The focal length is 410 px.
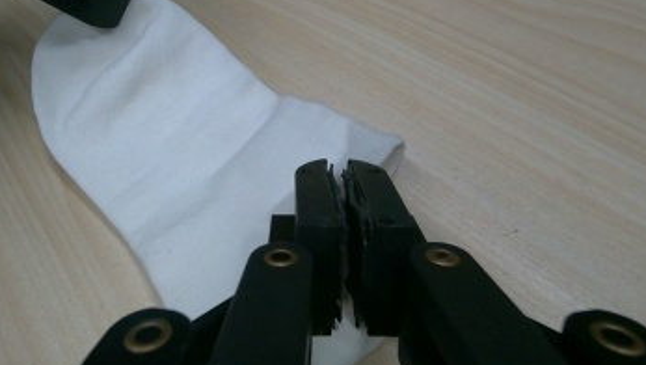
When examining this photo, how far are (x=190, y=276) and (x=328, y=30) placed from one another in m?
0.127

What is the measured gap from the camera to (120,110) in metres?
0.168

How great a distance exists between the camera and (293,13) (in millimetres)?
195

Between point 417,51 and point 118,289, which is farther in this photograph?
point 417,51

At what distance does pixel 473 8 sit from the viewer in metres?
0.183

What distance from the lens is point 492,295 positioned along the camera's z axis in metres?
0.063

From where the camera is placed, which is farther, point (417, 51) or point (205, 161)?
point (417, 51)

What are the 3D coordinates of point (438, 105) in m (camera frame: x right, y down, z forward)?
(0.045, -0.030, 0.160)

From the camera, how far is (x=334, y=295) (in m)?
0.079

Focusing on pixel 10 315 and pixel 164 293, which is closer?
pixel 164 293

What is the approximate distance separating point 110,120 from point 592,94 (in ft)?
0.633

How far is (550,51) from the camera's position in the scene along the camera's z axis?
16.8cm

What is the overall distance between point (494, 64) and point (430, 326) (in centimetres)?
13.7

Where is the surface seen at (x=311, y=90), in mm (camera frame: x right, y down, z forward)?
(-5, -39, 171)

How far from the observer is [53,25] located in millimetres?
178

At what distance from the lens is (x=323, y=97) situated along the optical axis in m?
0.168

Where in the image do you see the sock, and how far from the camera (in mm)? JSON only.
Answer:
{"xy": [177, 148], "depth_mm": 160}

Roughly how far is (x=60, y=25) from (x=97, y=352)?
182 mm
